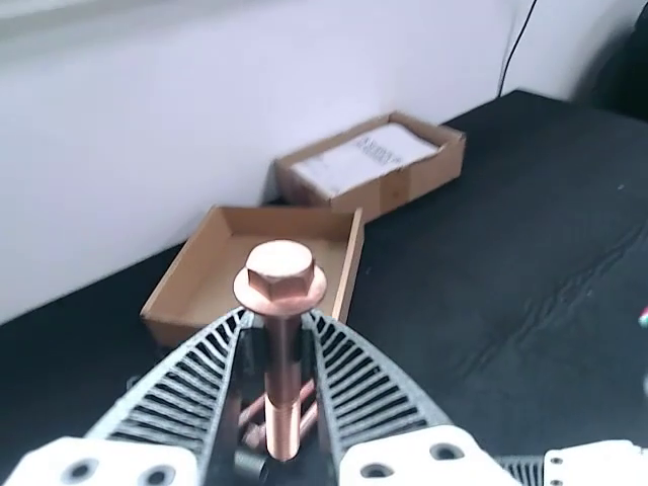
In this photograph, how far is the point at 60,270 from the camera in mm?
528

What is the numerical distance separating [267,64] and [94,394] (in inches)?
16.04

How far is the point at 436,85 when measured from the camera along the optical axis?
769mm

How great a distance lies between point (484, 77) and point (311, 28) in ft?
1.348

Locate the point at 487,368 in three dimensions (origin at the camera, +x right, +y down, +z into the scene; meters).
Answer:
(0.146, 0.110, 0.390)

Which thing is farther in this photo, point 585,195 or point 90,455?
point 585,195

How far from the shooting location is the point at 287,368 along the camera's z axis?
12.8cm

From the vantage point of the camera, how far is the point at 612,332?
0.418 meters

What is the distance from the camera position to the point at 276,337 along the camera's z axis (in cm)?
11.9

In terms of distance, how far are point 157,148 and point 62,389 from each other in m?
0.269

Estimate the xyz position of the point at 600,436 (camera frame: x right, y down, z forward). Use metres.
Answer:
(0.214, 0.148, 0.342)

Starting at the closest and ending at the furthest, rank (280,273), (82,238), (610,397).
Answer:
(280,273) < (610,397) < (82,238)

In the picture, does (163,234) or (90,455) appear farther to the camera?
(163,234)

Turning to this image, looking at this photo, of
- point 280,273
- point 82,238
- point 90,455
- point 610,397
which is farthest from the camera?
point 82,238

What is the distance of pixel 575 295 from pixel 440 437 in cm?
44.7

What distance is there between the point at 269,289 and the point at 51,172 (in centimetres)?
45.3

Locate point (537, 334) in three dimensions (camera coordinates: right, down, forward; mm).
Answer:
(202, 88, 419)

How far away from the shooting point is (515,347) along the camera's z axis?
1.334 feet

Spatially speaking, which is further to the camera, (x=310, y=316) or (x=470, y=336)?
(x=470, y=336)

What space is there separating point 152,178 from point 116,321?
16.8 cm

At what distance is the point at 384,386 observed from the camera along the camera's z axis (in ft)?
0.312

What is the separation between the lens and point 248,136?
23.40 inches

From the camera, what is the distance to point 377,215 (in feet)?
1.926
